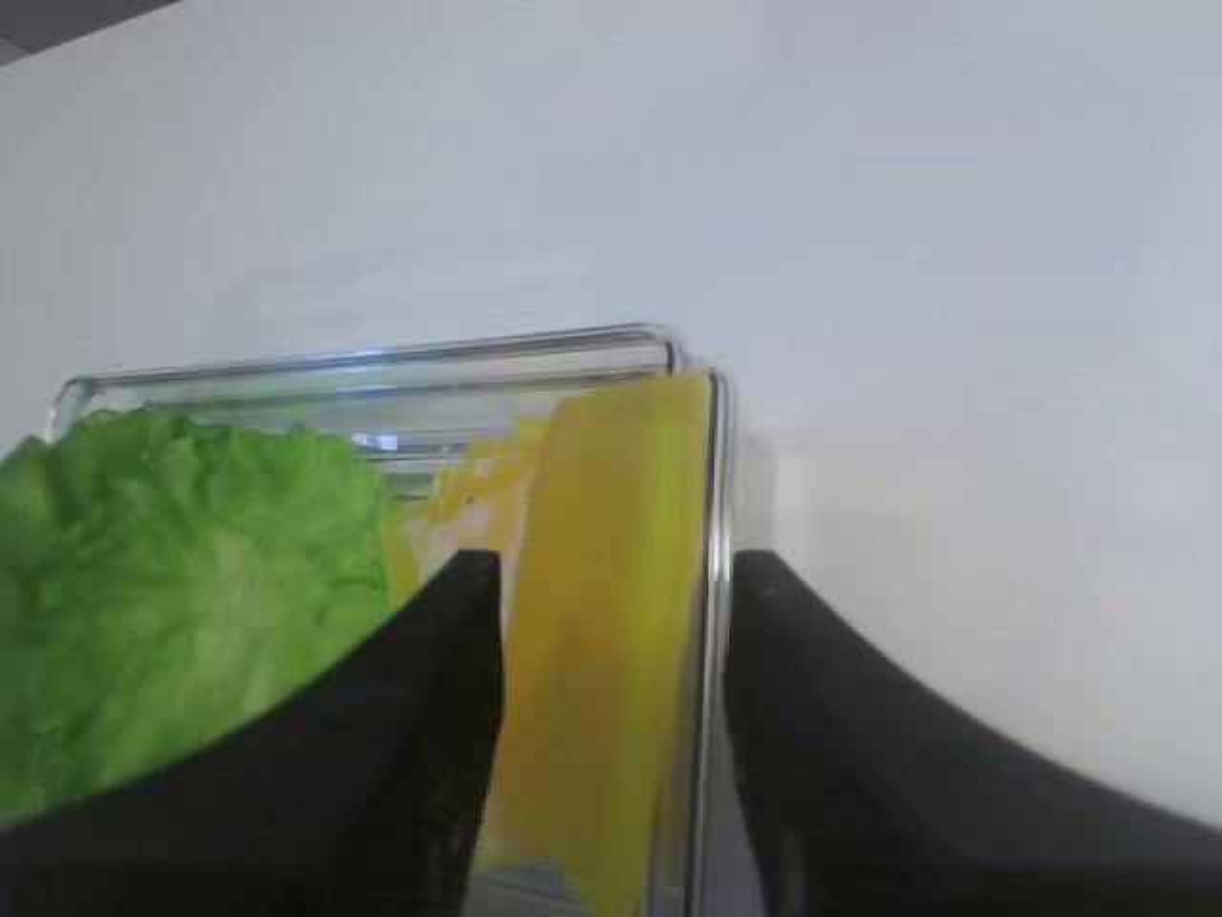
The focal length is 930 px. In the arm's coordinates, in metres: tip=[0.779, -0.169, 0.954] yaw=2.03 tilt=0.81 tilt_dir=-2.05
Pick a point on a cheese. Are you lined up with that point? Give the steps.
Cheese: at (606, 629)
Going straight down, the gripper lands at: (870, 643)
Offset right in the picture ≈ -0.028 m
Offset up in the picture ≈ 0.000 m
Picture right, in the arm's axes = (cos(yaw), sin(yaw)) = (cos(2.03), sin(2.03)) = (-0.443, 0.896)
Picture up, in the arm's axes = (-sin(yaw), cos(yaw)) = (-0.896, -0.443)
Move = offset right × picture right + offset up × picture up = -0.028 × (-0.443, 0.896) + 0.000 × (-0.896, -0.443) = (0.012, -0.025) m
Target = tip + move = (0.779, -0.169) + (0.012, -0.025) = (0.791, -0.194) m
Distance to move = √(0.012² + (-0.025)²) = 0.028 m
Lined up (within 0.02 m)? 0.028 ≥ 0.02, so no
